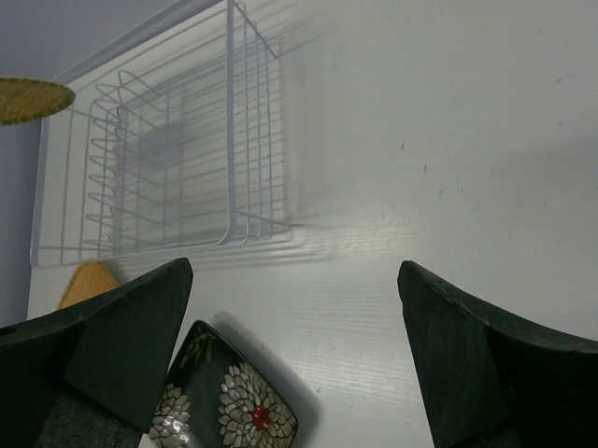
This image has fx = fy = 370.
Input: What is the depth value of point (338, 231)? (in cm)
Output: I'd estimate 42.0 cm.
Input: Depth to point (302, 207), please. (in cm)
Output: Somewhere near 44.8 cm.
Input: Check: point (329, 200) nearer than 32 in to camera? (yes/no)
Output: yes
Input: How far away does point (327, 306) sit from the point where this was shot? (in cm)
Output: I'd say 41.5 cm.
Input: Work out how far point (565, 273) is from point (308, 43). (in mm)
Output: roughly 388 mm
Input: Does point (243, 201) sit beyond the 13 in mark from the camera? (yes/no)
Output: yes
